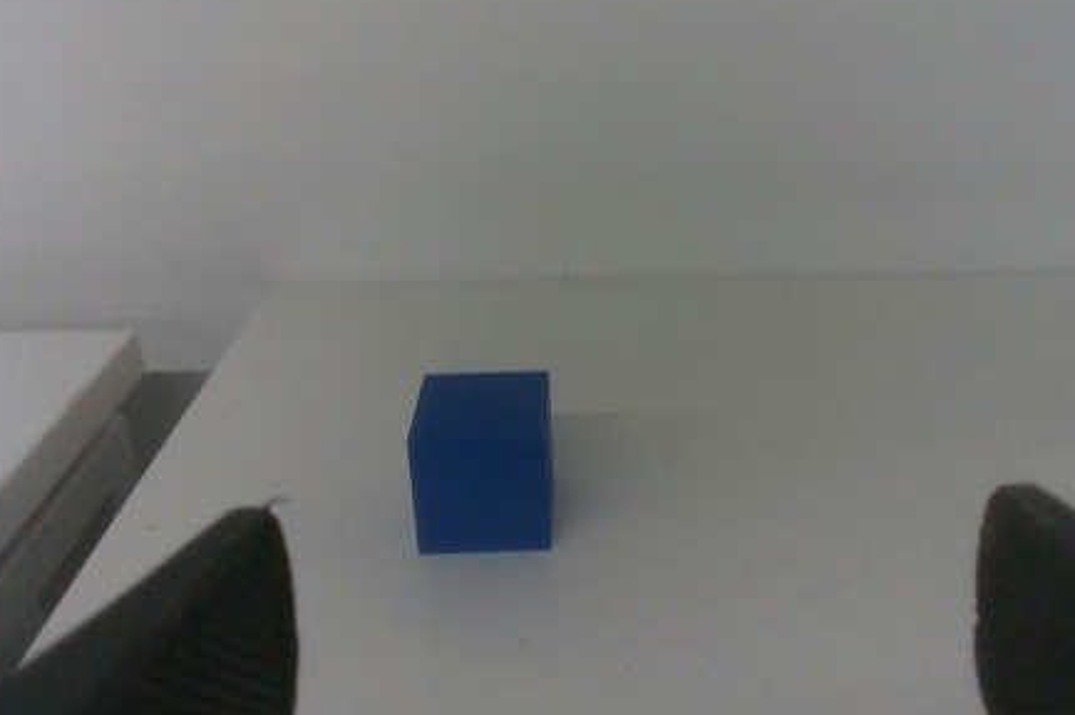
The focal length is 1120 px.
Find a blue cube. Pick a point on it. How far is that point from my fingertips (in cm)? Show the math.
Where the fingertips would meet: pixel (635, 583), depth ≈ 11.9 cm
Blue cube: pixel (480, 443), depth ≈ 40.2 cm
Forward = object depth − fingertip depth = 40.2 − 11.9 = 28.3 cm
Right of the fingertips ≈ -4.6 cm
Down from the fingertips ≈ 2.3 cm
Distance = √(forward² + right² + down²) = √(28.3² + (-4.6)² + 2.3²) = 28.8 cm
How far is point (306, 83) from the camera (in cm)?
60.0
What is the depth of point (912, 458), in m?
0.477
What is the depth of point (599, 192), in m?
0.625
